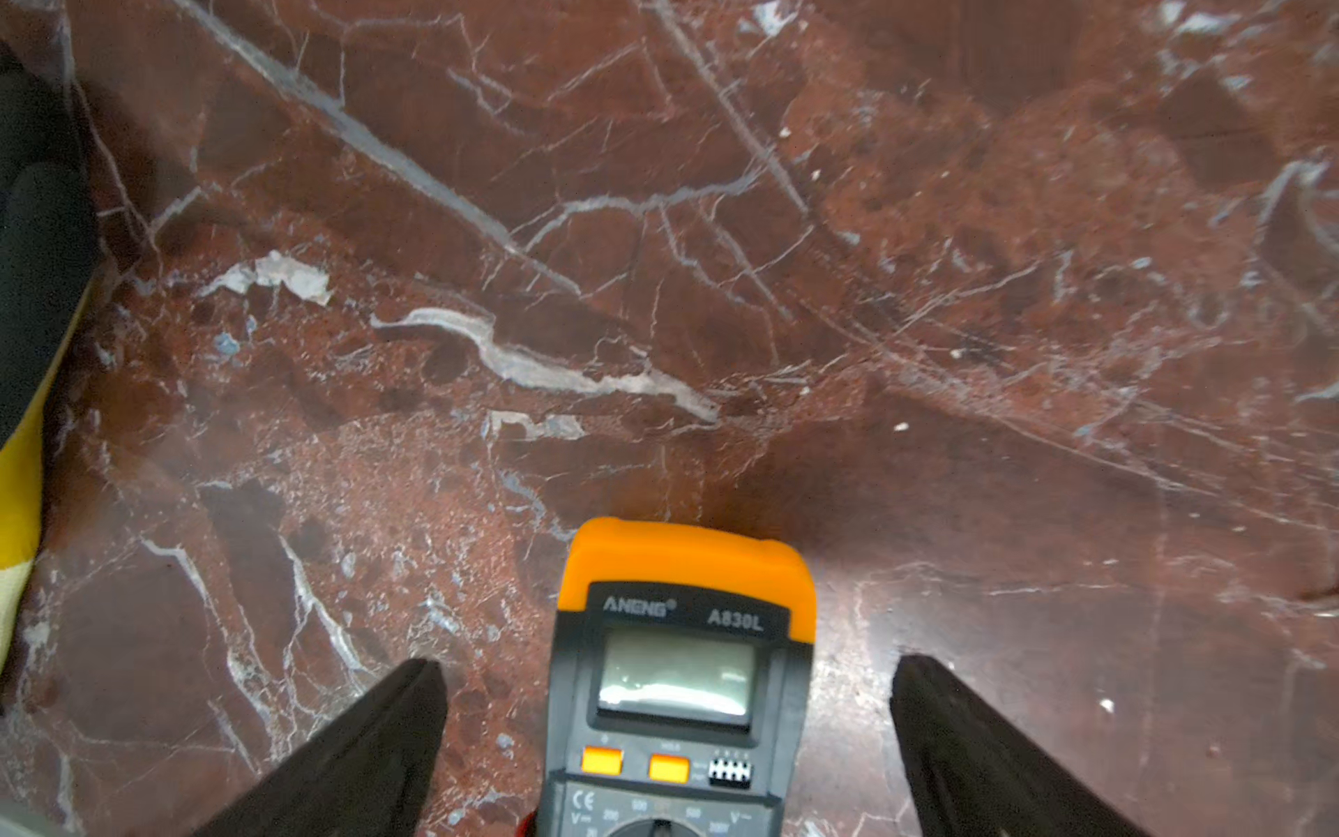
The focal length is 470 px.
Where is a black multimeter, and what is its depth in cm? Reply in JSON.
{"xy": [685, 626], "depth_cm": 11.9}
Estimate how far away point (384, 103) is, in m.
0.162
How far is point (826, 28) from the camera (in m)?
0.141
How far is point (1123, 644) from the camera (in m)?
0.138
